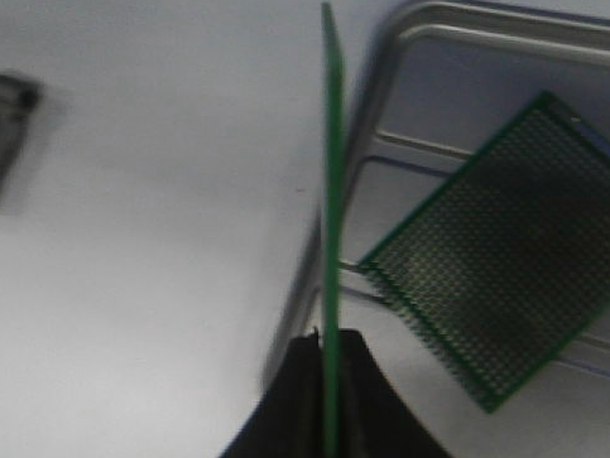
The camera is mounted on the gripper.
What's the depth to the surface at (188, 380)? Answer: 215 millimetres.
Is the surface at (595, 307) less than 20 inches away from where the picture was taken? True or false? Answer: true
